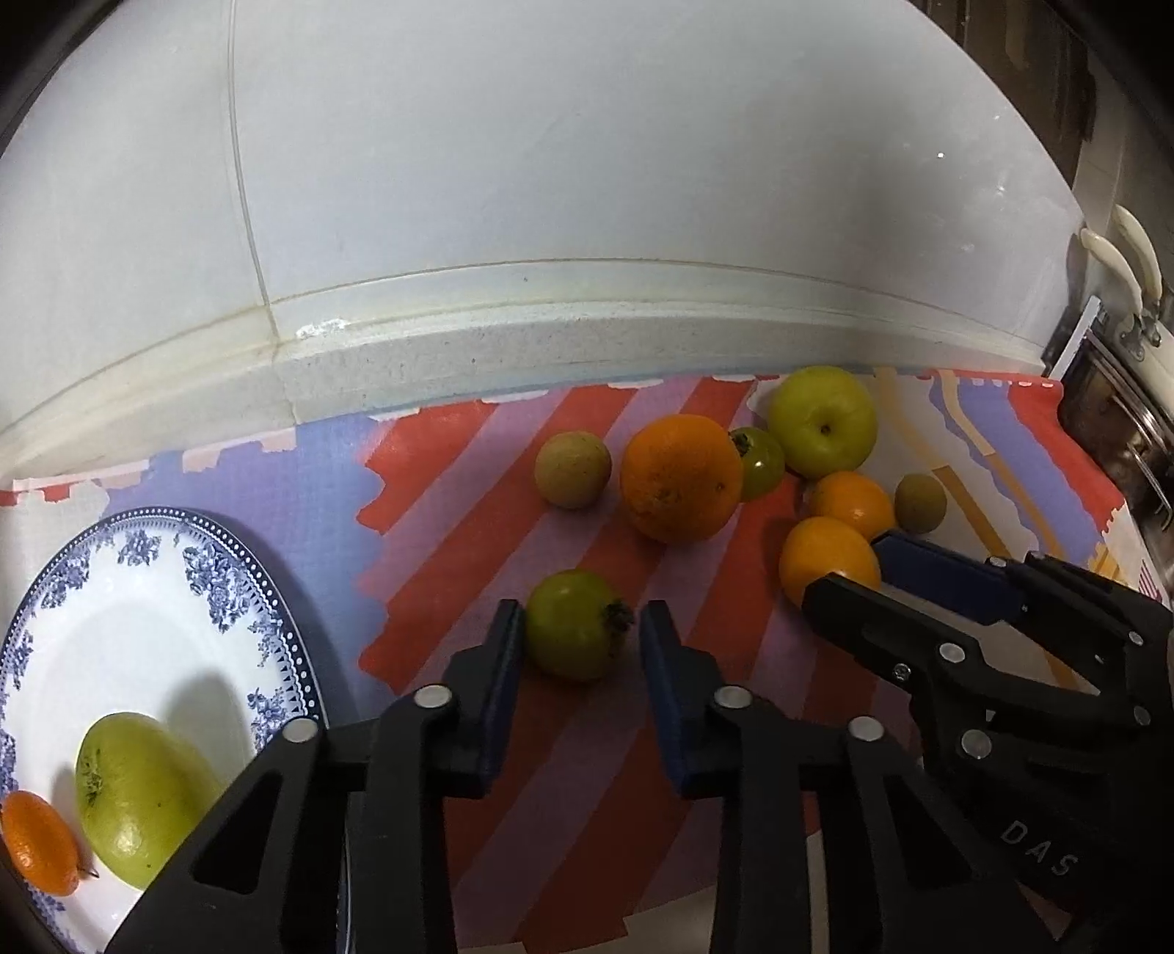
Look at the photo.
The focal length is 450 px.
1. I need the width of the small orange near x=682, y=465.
To fit around the small orange near x=682, y=465, the fingers should spread 3.8 centimeters.
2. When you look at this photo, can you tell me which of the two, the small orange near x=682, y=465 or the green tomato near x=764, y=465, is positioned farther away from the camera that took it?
Comparing how far the small orange near x=682, y=465 and the green tomato near x=764, y=465 are from the camera, the farther is the green tomato.
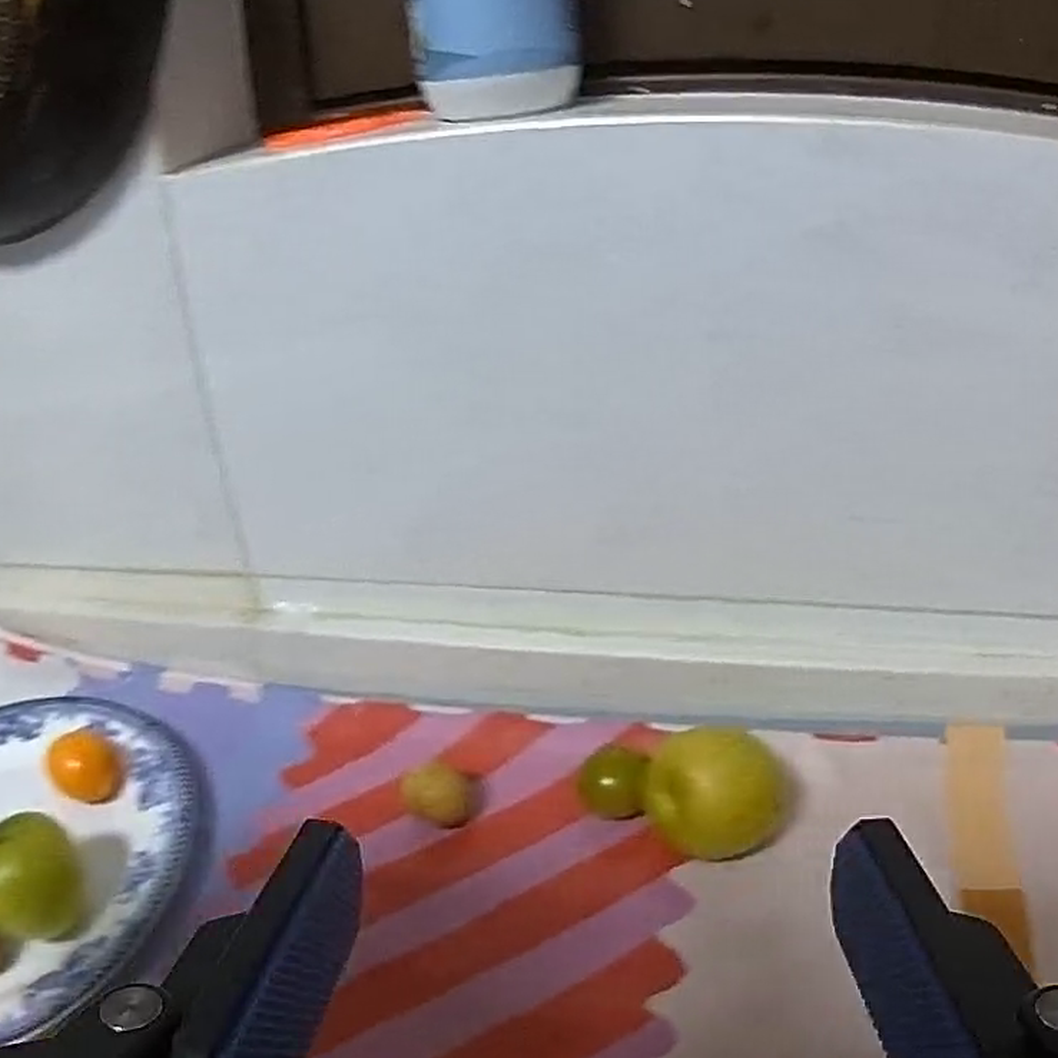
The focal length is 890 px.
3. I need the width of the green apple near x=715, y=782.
To fit around the green apple near x=715, y=782, the fingers should spread 5.0 centimeters.
